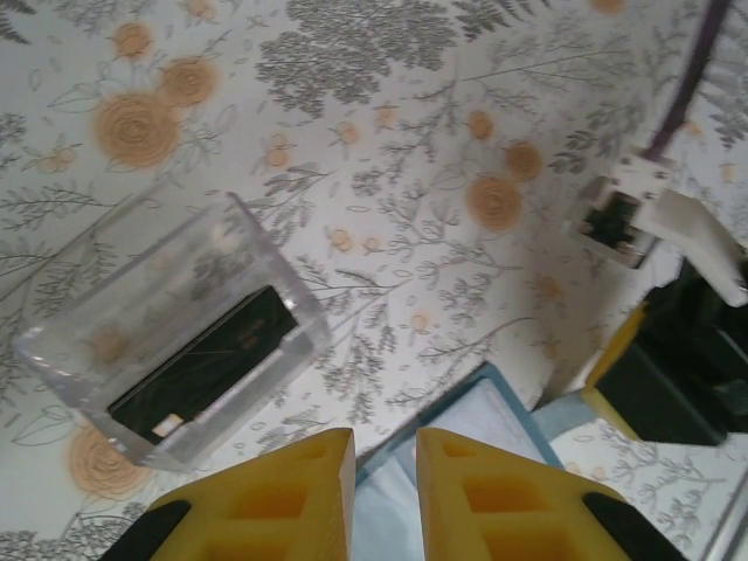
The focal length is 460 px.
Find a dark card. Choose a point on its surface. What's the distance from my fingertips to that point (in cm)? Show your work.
Where the fingertips would meet: pixel (386, 447), depth ~ 9.4 cm
Dark card: pixel (216, 359), depth ~ 20.5 cm
Forward = object depth - fingertip depth = 20.5 - 9.4 = 11.1 cm
Right of the fingertips ~ -7.4 cm
Down from the fingertips ~ 0.1 cm
Distance = sqrt(forward**2 + right**2 + down**2) = sqrt(11.1**2 + (-7.4)**2 + 0.1**2) = 13.3 cm
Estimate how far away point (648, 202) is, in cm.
18.5
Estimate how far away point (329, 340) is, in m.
0.252
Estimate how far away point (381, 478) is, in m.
0.241
